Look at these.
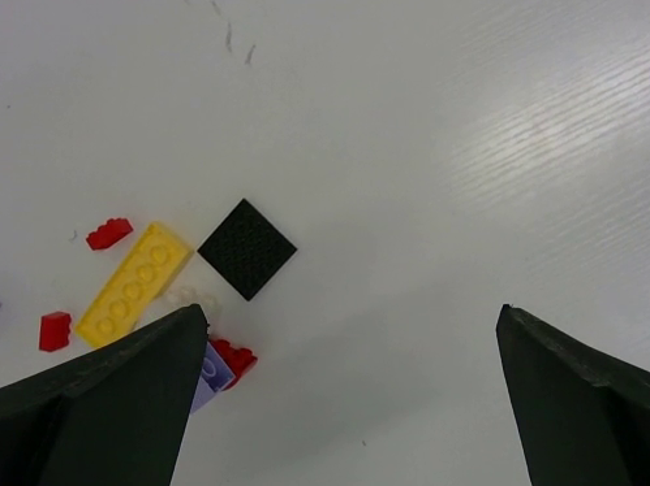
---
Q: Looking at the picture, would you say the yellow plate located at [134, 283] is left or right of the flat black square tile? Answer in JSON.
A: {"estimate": "left"}
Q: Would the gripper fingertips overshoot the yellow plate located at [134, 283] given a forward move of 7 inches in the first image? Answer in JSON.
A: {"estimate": true}
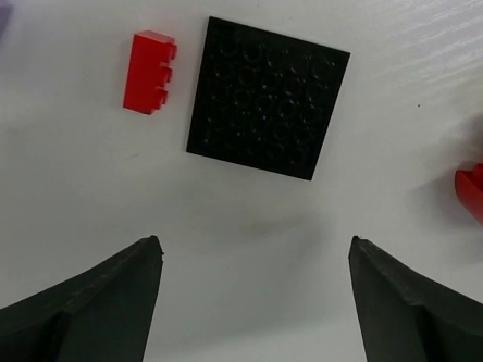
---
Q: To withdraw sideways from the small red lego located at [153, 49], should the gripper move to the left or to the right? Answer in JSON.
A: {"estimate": "right"}
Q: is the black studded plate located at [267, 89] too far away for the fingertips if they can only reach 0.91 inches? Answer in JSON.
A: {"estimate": true}
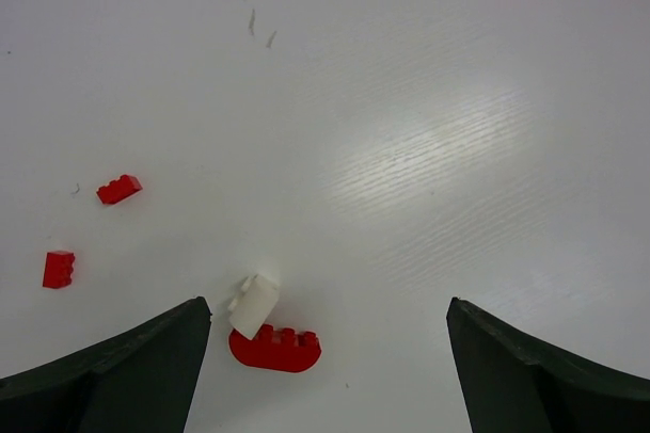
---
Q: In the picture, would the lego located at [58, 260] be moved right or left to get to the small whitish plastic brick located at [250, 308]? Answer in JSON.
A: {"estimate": "right"}
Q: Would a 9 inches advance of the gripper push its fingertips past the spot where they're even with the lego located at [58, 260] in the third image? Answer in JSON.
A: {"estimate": true}
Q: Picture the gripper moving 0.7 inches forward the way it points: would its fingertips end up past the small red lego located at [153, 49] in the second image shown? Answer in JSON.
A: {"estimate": false}
